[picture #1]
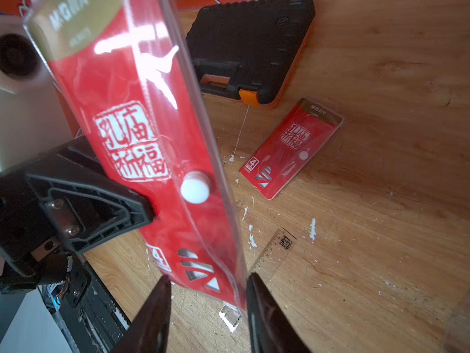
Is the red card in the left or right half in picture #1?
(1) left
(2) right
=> (2)
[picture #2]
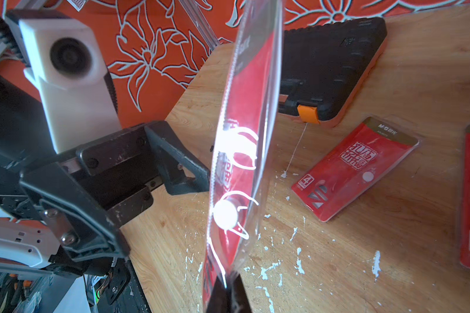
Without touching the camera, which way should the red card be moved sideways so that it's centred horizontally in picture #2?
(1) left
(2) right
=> (1)
